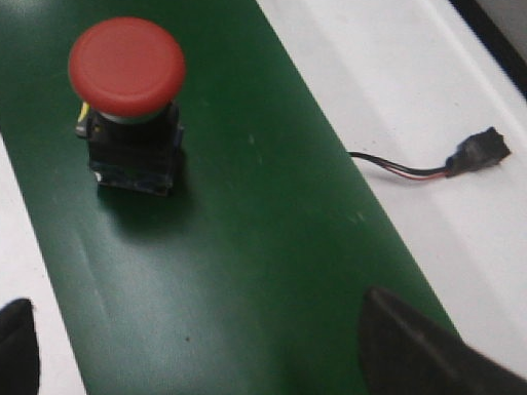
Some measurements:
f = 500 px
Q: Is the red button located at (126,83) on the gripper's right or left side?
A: left
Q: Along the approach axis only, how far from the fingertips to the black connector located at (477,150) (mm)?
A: approximately 207 mm
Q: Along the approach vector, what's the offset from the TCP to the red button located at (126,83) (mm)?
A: approximately 58 mm
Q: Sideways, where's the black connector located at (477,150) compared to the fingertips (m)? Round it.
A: 0.17 m right
